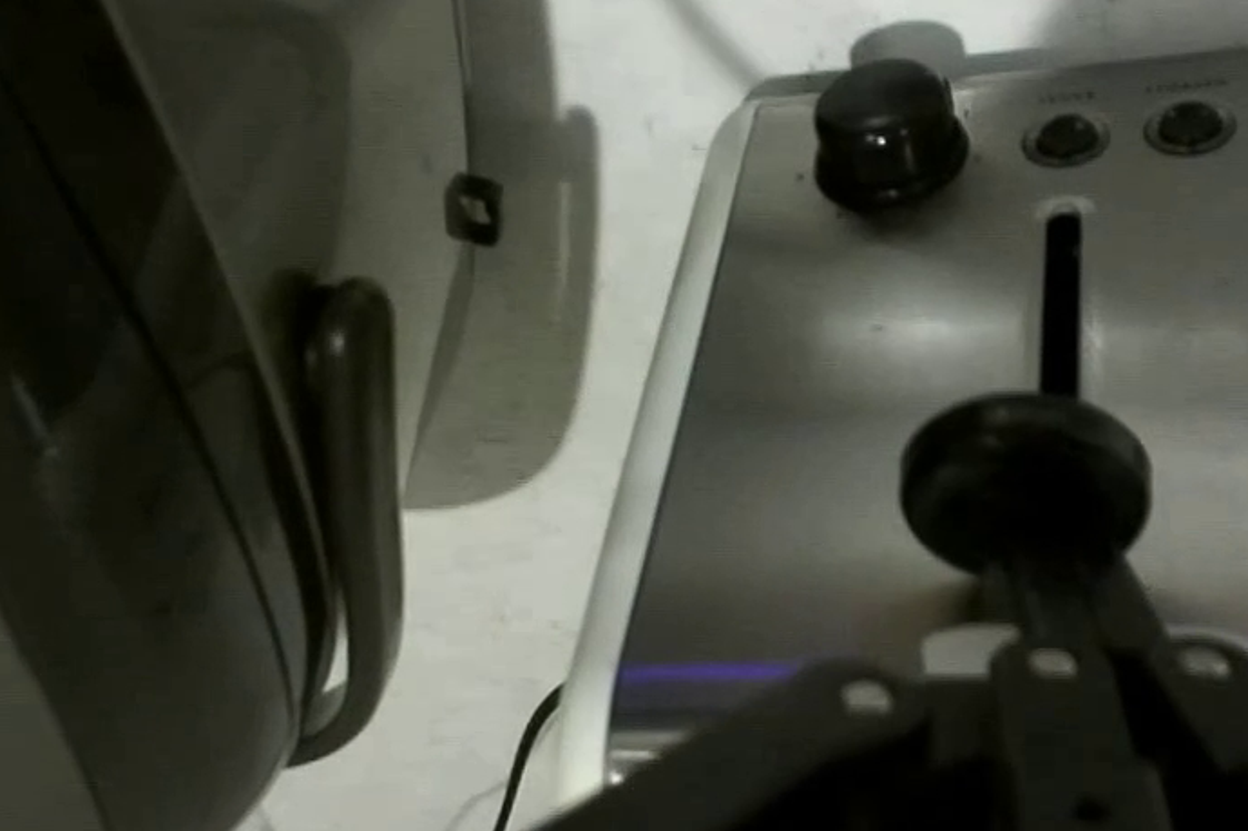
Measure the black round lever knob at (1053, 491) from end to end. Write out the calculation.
True size ≈ 3.2 cm
Edge pixels: (901, 474), (1151, 503)
Size in pixels = √((1151 − 901)² + (503 − 474)²) = 252 px
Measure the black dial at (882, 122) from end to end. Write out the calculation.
True size ≈ 2.8 cm
Edge pixels: (870, 62), (901, 207)
Size in pixels = √((901 − 870)² + (207 − 62)²) = 148 px
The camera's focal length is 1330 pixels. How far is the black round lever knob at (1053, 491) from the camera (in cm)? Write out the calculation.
Depth = focal length × true size / size in pixels = 1330 × 3.2 / 252 = 16.9 cm
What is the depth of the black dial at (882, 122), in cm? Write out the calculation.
Depth = focal length × true size / size in pixels = 1330 × 2.8 / 148 = 25.2 cm
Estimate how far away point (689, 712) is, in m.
0.191
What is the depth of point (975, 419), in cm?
16.8
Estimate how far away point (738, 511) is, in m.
0.210
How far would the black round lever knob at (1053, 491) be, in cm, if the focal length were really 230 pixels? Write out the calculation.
Depth = focal length × true size / size in pixels = 230 × 3.2 / 252 = 2.9 cm
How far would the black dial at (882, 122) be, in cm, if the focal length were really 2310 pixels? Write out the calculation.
Depth = focal length × true size / size in pixels = 2310 × 2.8 / 148 = 43.7 cm
